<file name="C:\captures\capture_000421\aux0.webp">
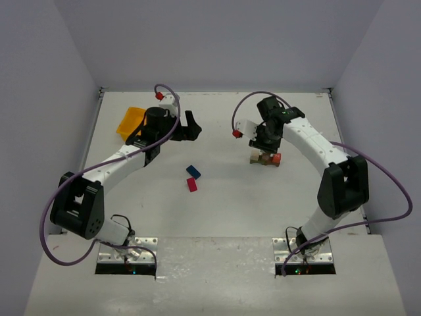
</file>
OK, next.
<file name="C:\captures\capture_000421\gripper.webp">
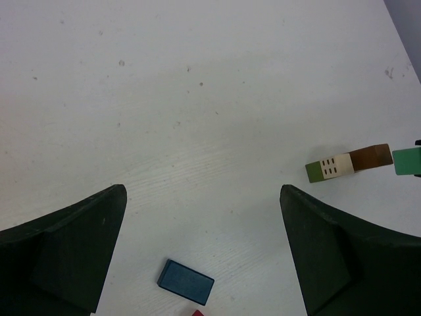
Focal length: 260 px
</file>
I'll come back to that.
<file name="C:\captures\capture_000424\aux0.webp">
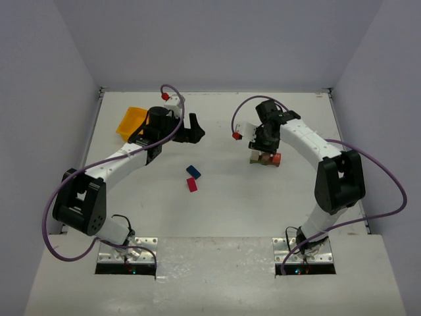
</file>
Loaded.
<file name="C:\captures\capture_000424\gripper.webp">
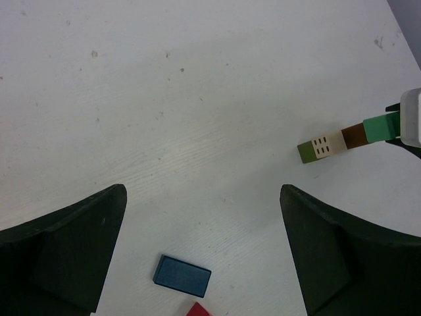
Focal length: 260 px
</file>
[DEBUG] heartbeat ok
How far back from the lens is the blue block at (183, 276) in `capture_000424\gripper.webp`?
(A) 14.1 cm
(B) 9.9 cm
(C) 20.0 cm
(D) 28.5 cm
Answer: (D) 28.5 cm
